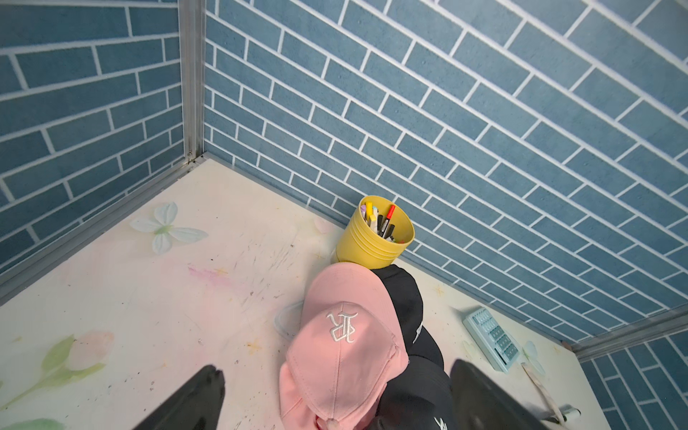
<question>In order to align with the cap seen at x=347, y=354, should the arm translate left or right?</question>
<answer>Pretty sure it's right.</answer>
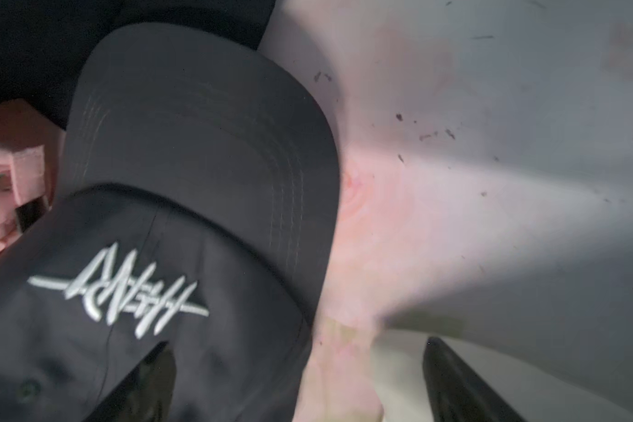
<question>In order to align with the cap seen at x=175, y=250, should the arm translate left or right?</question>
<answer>Pretty sure it's left.</answer>
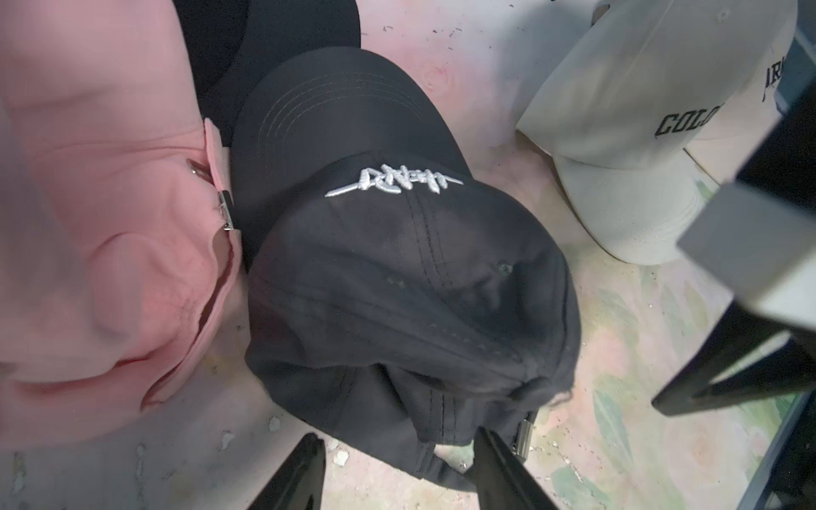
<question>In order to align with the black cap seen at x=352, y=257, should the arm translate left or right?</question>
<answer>Pretty sure it's left.</answer>
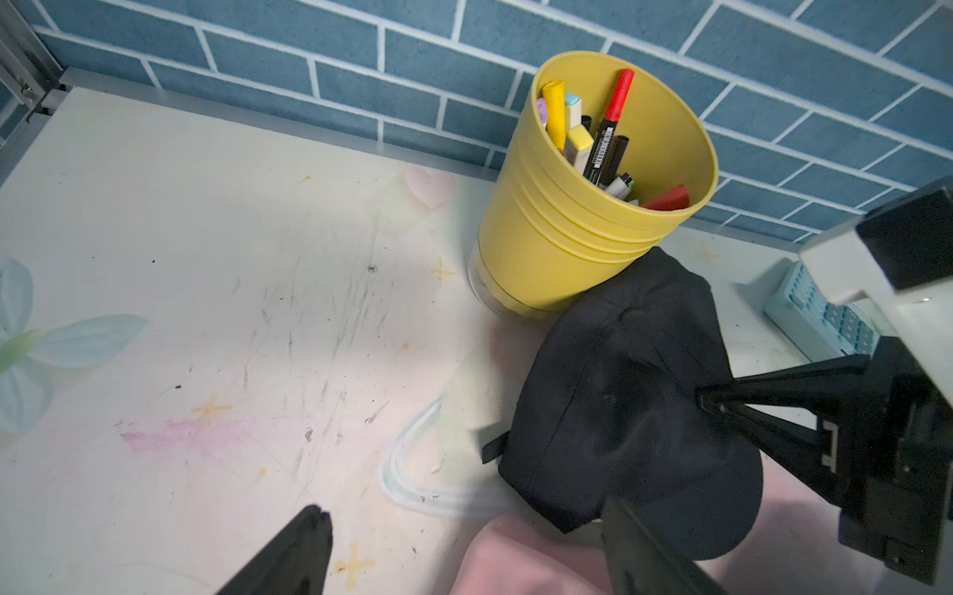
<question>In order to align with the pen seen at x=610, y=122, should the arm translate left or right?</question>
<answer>Pretty sure it's right.</answer>
